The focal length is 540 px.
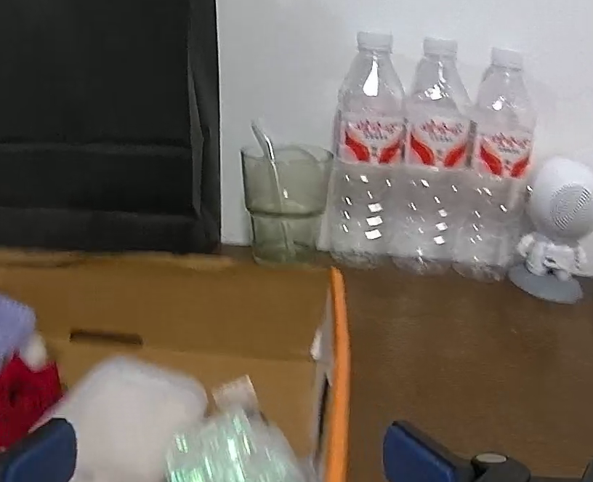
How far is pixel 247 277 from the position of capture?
0.354 m

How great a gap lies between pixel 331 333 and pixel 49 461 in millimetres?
207

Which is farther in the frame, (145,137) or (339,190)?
(339,190)

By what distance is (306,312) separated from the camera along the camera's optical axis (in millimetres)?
362

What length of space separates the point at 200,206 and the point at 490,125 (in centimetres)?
27.6

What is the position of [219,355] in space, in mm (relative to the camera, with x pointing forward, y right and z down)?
(374, -54, 81)

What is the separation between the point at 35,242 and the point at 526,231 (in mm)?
489

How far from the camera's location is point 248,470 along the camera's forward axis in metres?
0.207

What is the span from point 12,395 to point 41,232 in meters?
0.262

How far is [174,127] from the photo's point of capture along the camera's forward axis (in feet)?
1.404

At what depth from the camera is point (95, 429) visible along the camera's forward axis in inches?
8.98

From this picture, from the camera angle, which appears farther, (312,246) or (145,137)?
(312,246)

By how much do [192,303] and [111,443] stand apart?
15.1 centimetres

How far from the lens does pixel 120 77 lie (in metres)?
0.420

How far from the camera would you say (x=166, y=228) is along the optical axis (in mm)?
462

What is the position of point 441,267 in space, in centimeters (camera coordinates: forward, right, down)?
(53.8, 14.8, 2.4)

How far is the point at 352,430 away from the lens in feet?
1.023

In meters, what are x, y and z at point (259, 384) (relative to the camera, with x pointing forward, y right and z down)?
(0.346, -0.023, 0.094)

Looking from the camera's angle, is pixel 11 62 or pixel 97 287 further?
pixel 11 62

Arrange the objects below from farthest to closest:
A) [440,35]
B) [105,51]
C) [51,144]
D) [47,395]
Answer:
[440,35], [51,144], [105,51], [47,395]

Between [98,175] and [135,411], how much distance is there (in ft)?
0.888

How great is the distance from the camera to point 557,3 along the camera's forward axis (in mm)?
466

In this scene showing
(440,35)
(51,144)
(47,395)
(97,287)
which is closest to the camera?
(47,395)
